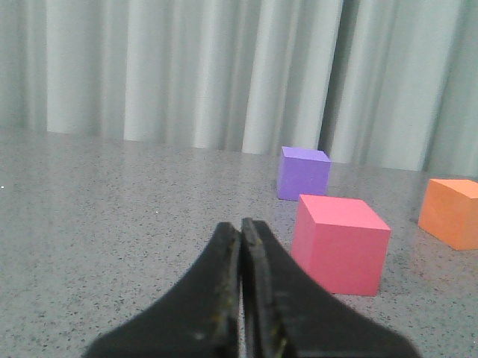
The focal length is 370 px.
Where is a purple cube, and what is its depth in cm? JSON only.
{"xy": [304, 168], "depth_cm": 47.8}
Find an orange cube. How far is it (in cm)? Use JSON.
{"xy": [449, 216], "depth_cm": 41.2}
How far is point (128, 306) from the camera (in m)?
0.257
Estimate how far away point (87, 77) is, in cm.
71.5
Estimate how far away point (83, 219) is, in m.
0.374
